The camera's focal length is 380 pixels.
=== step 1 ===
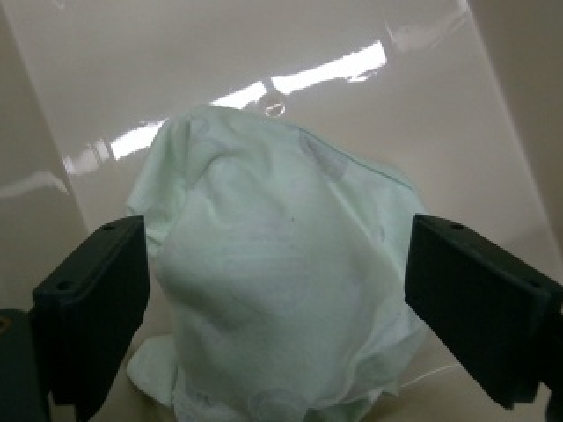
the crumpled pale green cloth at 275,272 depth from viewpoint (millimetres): 91
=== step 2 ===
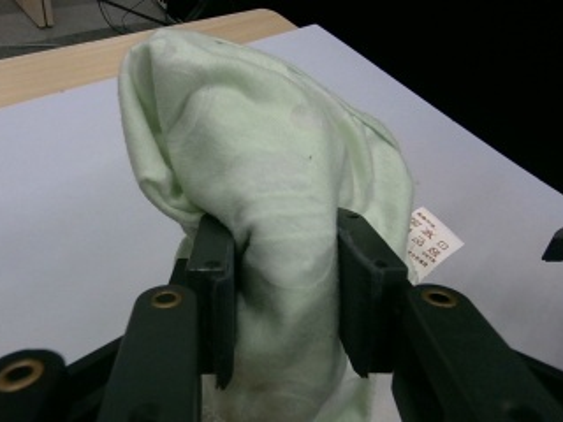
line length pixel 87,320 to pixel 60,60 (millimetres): 339
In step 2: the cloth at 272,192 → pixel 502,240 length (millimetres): 398
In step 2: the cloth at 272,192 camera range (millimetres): 82
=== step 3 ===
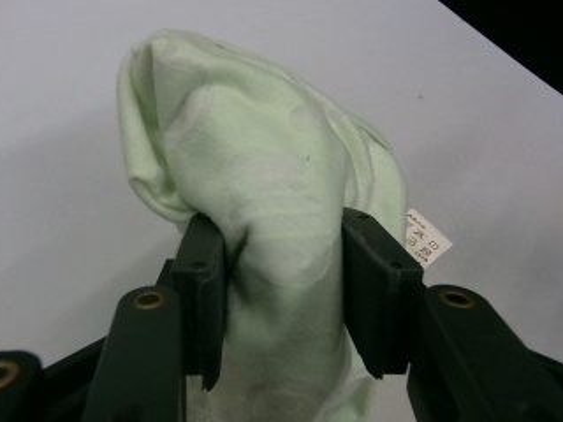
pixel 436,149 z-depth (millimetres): 295
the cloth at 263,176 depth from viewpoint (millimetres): 82
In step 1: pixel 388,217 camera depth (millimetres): 125
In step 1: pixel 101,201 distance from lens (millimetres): 146
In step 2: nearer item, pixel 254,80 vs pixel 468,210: pixel 254,80
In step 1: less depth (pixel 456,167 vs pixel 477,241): pixel 477,241
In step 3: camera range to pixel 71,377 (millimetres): 59
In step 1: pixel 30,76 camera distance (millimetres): 143
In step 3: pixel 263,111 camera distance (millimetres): 87
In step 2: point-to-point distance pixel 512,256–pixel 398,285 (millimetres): 385
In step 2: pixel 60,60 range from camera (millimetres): 422
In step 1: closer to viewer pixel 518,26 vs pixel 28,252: pixel 28,252
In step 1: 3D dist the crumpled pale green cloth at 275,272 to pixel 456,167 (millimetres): 103
